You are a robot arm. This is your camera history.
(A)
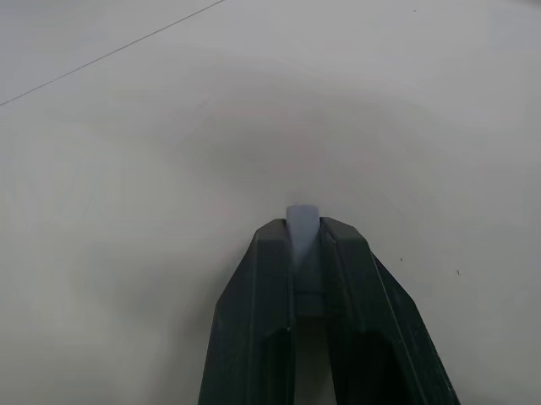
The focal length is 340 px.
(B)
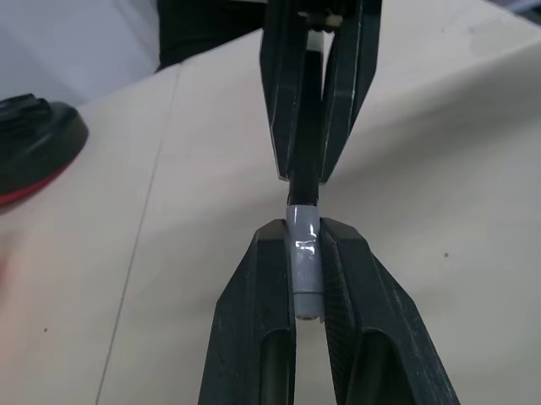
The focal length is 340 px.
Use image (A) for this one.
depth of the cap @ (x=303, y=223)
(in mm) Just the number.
92
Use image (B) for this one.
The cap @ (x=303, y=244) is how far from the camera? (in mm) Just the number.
89
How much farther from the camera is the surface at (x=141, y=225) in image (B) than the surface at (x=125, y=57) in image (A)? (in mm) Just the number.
128
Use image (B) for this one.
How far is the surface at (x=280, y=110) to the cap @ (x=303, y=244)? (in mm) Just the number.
42
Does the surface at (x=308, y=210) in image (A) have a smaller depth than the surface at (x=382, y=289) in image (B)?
no
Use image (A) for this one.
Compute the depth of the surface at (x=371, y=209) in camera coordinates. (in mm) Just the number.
109
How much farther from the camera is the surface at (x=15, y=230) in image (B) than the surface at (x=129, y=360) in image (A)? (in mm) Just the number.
294
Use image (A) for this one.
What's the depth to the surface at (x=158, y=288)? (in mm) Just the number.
95
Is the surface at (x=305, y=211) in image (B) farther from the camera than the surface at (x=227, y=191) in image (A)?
no
